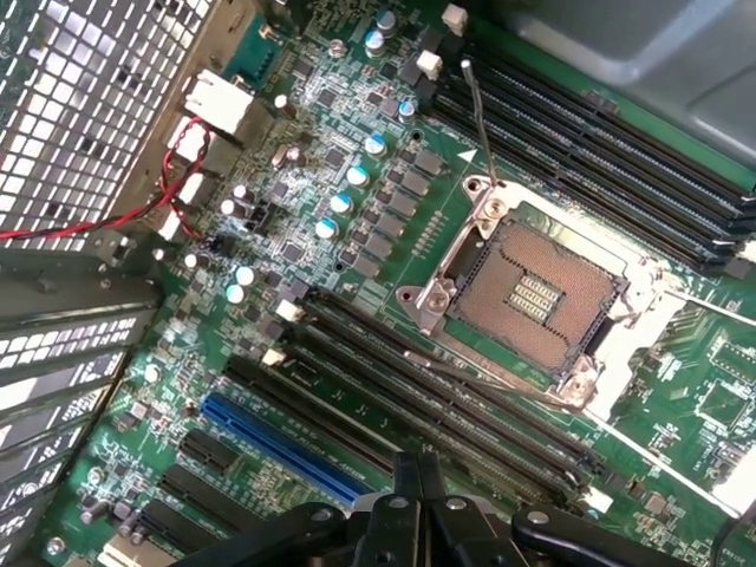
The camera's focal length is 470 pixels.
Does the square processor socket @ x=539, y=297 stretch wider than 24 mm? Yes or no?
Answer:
yes
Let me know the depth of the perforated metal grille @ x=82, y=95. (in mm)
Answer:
140 mm
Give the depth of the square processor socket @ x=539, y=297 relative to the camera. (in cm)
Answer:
20.2 cm
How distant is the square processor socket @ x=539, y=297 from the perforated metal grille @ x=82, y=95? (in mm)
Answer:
183 mm
